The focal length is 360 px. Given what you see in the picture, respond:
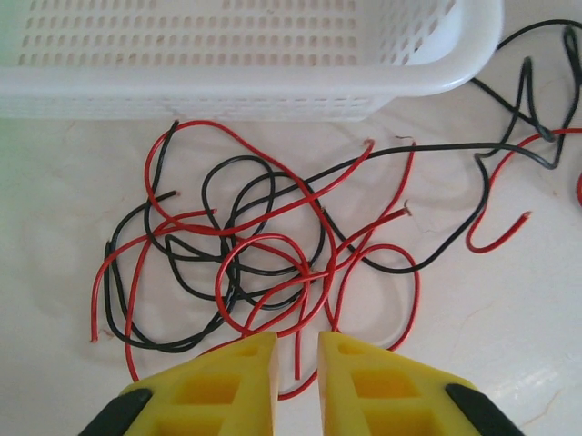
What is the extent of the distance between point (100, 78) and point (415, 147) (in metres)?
0.191

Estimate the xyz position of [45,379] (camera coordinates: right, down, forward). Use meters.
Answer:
(-0.156, 0.102, 0.223)

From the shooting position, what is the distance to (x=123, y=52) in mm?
263

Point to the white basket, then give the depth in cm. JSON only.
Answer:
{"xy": [274, 86], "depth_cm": 14.3}

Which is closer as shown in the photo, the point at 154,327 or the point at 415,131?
the point at 154,327

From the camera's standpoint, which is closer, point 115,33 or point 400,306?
point 400,306

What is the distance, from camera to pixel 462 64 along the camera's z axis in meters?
0.143

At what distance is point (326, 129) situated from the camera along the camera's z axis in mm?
251

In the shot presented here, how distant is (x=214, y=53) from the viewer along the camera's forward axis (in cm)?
26.0

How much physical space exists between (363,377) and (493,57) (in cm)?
27.4

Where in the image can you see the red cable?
(265, 238)

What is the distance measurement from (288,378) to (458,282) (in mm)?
122

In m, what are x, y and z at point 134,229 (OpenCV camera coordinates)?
(-0.106, 0.008, 0.241)

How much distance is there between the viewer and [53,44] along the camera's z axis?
26.7 cm

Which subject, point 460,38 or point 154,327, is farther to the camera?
point 154,327

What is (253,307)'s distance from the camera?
0.747 ft

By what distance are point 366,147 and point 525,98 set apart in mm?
120

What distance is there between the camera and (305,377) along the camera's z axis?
21.8 cm

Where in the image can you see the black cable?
(436,146)

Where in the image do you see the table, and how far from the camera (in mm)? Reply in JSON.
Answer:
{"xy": [509, 310], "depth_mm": 222}

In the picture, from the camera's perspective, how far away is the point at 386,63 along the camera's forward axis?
230 mm
